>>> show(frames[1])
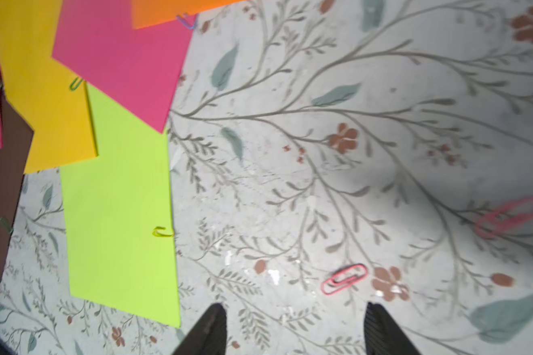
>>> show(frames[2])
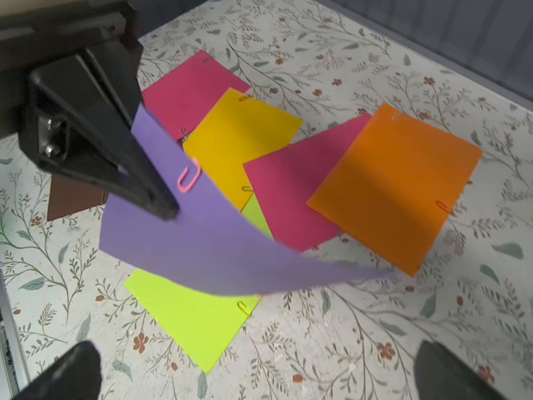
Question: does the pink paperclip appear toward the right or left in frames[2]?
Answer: left

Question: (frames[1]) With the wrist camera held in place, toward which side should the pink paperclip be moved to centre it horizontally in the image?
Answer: left

